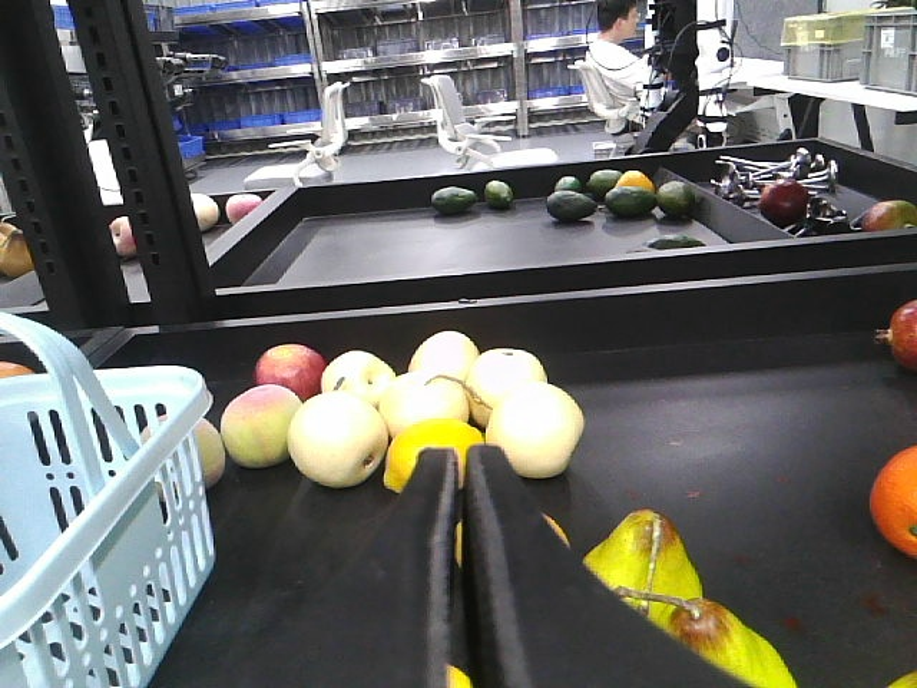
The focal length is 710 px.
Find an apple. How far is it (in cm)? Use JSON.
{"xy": [338, 433], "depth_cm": 59.9}
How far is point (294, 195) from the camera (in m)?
1.576
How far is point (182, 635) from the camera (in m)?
0.488
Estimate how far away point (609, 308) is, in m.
0.816
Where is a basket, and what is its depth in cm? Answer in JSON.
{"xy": [106, 538], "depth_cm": 38.4}
